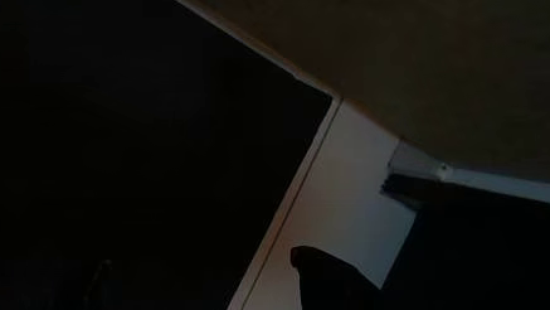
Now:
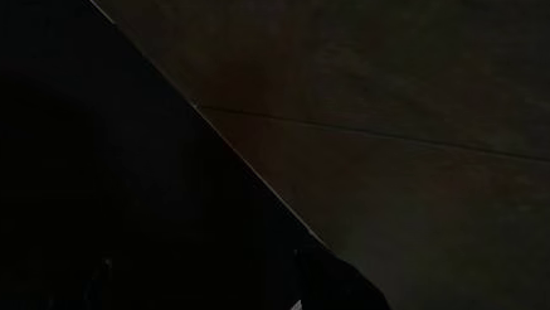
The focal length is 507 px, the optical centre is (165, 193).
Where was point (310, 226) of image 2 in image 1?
[281, 47]
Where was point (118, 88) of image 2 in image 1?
out of view
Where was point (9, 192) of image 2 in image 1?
out of view
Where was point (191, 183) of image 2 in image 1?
[148, 43]
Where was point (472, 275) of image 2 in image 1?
out of view
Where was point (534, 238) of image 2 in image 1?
out of view
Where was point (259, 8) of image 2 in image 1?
out of view
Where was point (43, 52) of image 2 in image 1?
out of view
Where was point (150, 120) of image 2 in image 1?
out of view
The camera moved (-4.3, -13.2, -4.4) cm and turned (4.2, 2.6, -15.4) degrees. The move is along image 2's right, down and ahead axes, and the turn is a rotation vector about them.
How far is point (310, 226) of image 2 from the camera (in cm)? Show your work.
Same point in image 1: (281, 47)
Lens distortion: small
Without the rotation = (281, 47) rotated by (-4.2, -2.6, 15.4) degrees = (284, 119)
Disparity in y = 119 - 226 = -107 px
Pixels from centre = 119 - 193 = -74 px
Depth = (focal length * move down - pixels from centre * move ahead) / disparity = (507 * (-13.2) - (-74) * (-4.4)) / (-107) = (-6692.4 - 325.6) / (-107) = -7018 / (-107) = 65.6 cm
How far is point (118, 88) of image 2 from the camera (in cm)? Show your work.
Same point in image 1: out of view, so can't triangulate
Estimated depth: about 63.7 cm
